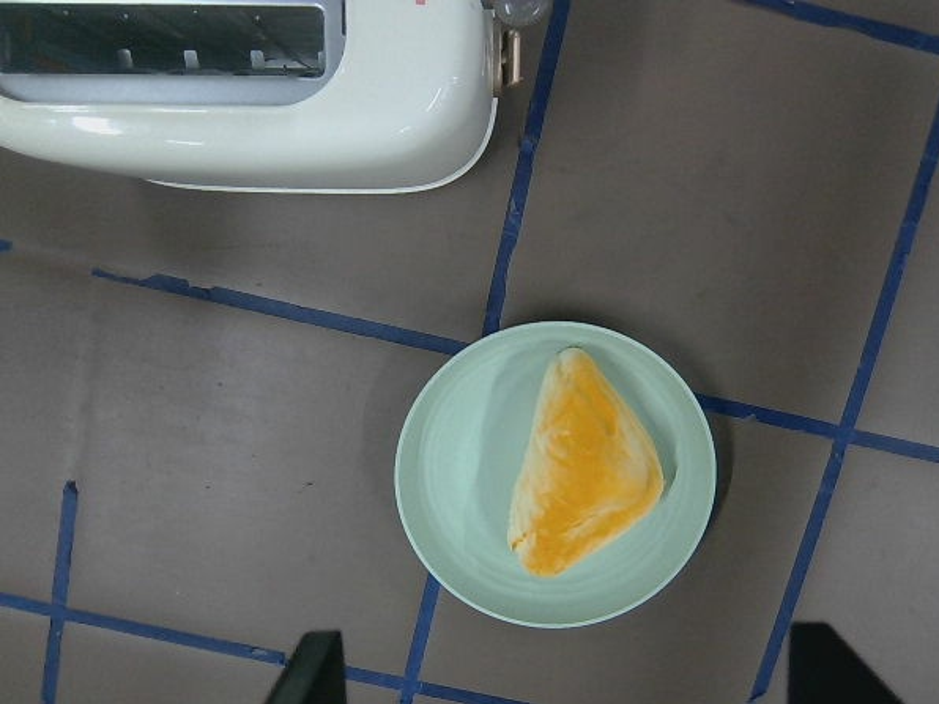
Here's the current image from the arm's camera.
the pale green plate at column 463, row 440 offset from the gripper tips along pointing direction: 29.6 centimetres
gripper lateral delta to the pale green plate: 4.2 centimetres left
